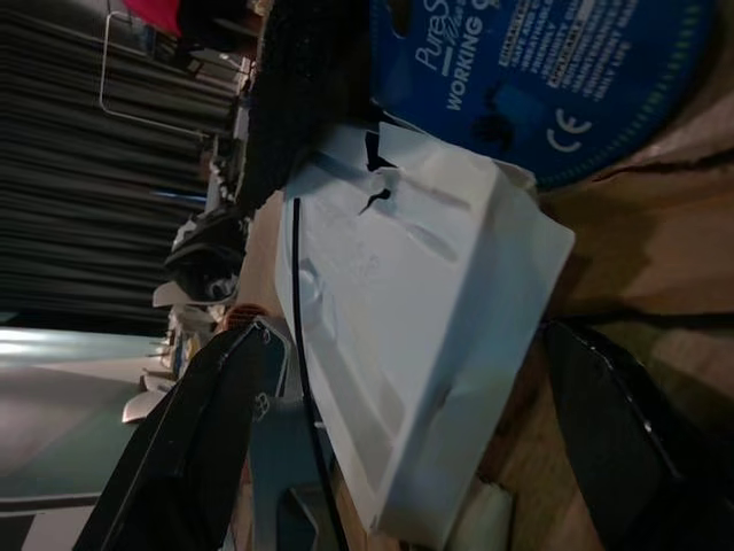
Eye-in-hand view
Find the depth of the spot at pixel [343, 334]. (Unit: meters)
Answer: 0.18 m
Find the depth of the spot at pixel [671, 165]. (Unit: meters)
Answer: 0.10 m
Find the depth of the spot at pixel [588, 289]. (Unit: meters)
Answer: 0.11 m
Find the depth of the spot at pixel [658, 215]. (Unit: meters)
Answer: 0.10 m
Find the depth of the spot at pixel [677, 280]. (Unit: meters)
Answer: 0.09 m
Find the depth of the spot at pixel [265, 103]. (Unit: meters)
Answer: 0.15 m
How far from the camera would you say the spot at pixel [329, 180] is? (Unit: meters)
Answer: 0.20 m
